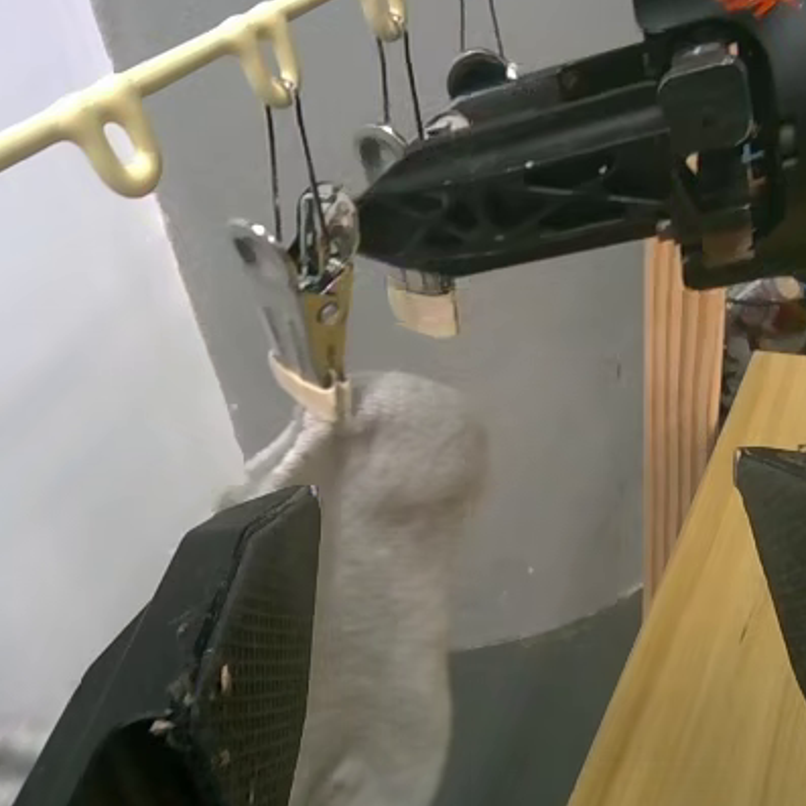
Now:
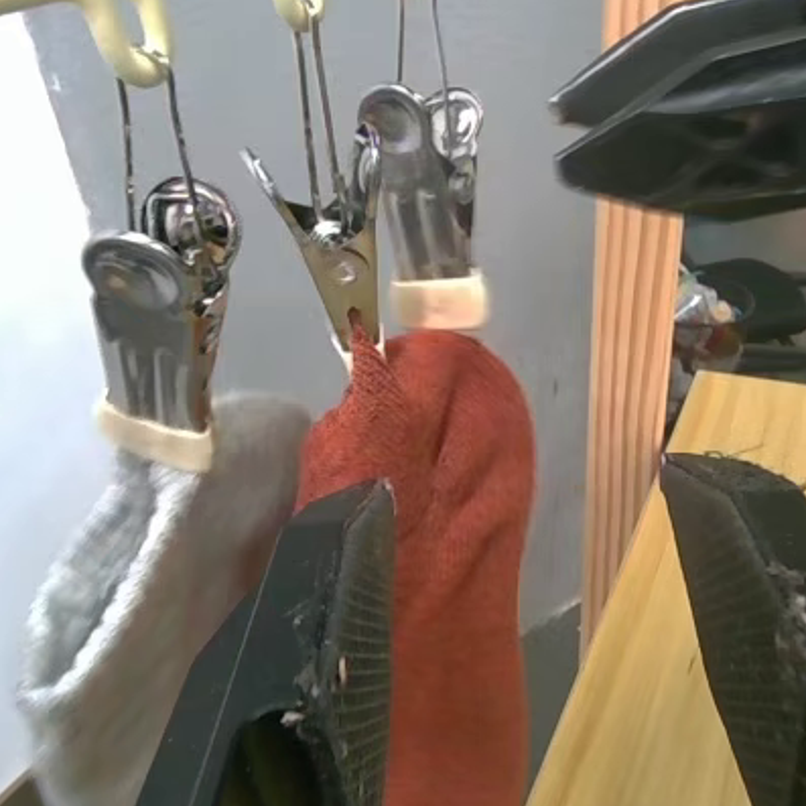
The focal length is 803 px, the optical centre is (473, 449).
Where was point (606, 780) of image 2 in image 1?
[660, 739]
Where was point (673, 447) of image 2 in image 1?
[731, 430]
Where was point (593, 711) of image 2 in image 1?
[649, 676]
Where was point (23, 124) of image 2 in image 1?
hidden
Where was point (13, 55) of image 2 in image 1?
[95, 74]
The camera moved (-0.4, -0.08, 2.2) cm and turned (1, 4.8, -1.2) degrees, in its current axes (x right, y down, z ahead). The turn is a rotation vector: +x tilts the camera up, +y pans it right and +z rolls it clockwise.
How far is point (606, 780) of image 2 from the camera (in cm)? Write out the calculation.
Same point in image 1: (660, 739)
Lens distortion: small
Corrected for the turn = (660, 739) rotated by (-1, -4.8, 1.2) degrees = (585, 753)
Shift in y = 753 - 780 = -27 px
Pixels from centre = 753 - 449 = 304 px
Depth = (focal length * move down - pixels from centre * move ahead) / shift = (803 * (-0.08) - 304 * 2.2) / (-27) = (-64.24 - 668.8) / (-27) = -733.04 / (-27) = 27.1 cm
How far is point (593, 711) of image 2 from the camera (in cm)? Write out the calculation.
Same point in image 1: (649, 676)
Lens distortion: small
Corrected for the turn = (649, 676) rotated by (-1, -4.8, 1.2) degrees = (575, 691)
Shift in y = 691 - 711 = -20 px
Pixels from centre = 691 - 449 = 242 px
Depth = (focal length * move down - pixels from centre * move ahead) / shift = (803 * (-0.08) - 242 * 2.2) / (-20) = (-64.24 - 532.4) / (-20) = -596.64 / (-20) = 29.8 cm
